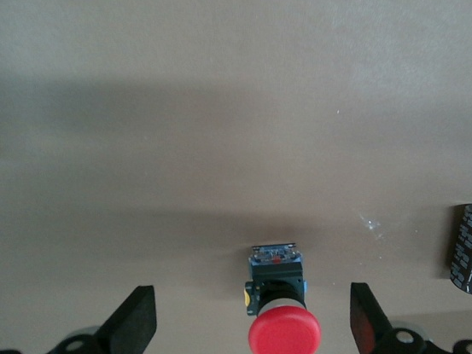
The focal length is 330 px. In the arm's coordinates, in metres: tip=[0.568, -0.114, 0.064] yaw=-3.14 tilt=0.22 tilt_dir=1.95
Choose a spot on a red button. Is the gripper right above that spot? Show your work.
Red button: pixel (285, 333)
Going straight down, the gripper lands at: (252, 224)
Error right in the image ≈ 0.015 m
Error up in the image ≈ -0.028 m
Image right, in the arm's axes = (cos(yaw), sin(yaw)) = (cos(-3.14), sin(-3.14)) = (-1.000, -0.002)
Image up, in the arm's axes = (-sin(yaw), cos(yaw)) = (0.002, -1.000)
Move = error right × image right + error up × image up = 0.015 × (-1.000, -0.002) + (-0.028) × (0.002, -1.000) = (-0.015, 0.028) m
Goal = tip + move = (0.568, -0.114) + (-0.015, 0.028) = (0.553, -0.086) m
Length of the move = √((-0.015)² + 0.028²) = 0.032 m
Lined up (within 0.02 m)? 0.032 ≥ 0.02, so no
